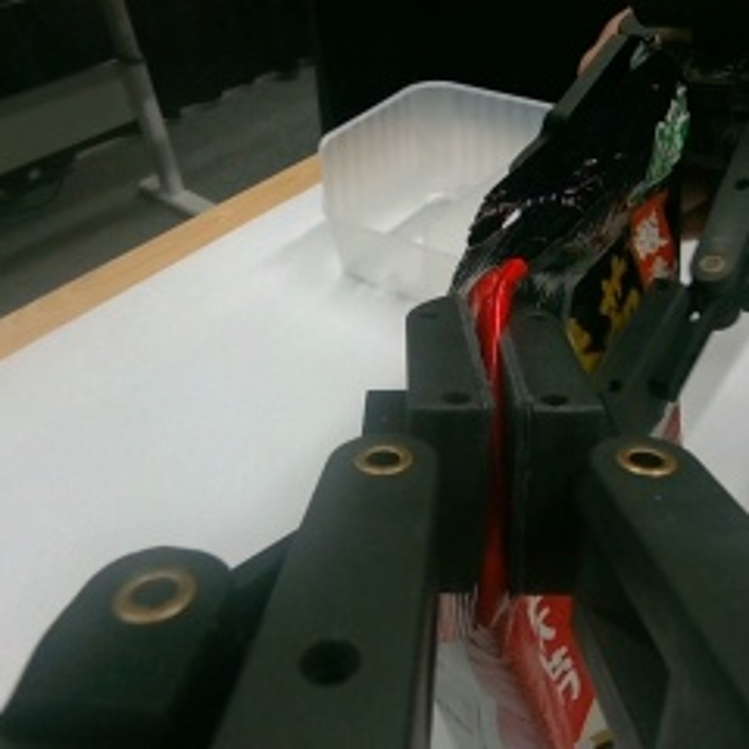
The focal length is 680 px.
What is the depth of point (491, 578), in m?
0.092
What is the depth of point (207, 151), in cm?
217.2
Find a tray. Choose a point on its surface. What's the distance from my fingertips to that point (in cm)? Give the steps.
Where the fingertips would meet: pixel (495, 413), depth: about 11.2 cm
Tray: pixel (429, 188), depth: about 53.7 cm
Forward = object depth - fingertip depth = 53.7 - 11.2 = 42.5 cm
Right of the fingertips: about -1.2 cm
Down from the fingertips: about -15.3 cm
Distance = sqrt(forward^2 + right^2 + down^2) = sqrt(42.5^2 + (-1.2)^2 + (-15.3)^2) = 45.2 cm
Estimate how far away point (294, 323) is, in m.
0.448
